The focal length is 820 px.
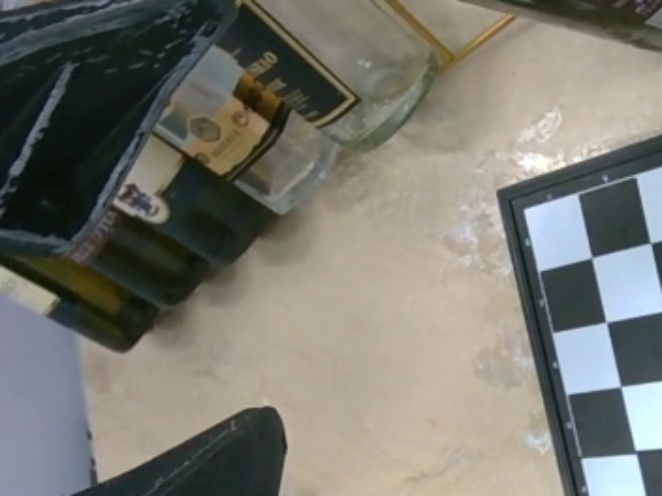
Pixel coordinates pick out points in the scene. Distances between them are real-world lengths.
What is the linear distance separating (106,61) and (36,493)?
0.806 m

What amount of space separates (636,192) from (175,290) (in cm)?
39.1

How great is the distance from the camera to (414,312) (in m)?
0.546

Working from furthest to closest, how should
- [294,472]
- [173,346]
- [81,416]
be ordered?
1. [81,416]
2. [173,346]
3. [294,472]

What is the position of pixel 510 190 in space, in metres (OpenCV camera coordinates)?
(0.101, -0.033, 0.457)

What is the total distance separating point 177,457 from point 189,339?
62.1 cm

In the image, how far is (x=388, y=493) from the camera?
578 millimetres

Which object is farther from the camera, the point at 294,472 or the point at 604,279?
the point at 294,472

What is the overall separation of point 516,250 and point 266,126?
6.89 inches

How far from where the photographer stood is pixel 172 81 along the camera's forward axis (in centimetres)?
21.5

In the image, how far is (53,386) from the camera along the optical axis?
0.927m

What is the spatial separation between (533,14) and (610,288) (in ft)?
0.567

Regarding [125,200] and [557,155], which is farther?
[125,200]

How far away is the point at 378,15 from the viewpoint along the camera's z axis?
0.465 meters

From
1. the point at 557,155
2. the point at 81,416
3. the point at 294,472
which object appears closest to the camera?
the point at 557,155

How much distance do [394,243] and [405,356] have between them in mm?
77

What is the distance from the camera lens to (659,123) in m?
0.408

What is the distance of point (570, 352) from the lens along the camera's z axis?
43.5cm

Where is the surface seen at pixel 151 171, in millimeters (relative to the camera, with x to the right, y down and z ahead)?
(-111, -47, 567)

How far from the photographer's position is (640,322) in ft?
1.318

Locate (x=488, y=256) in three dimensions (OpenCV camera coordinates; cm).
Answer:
(9.7, 0.5, 49.8)

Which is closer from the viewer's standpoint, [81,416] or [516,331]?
[516,331]

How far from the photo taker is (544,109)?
460 mm
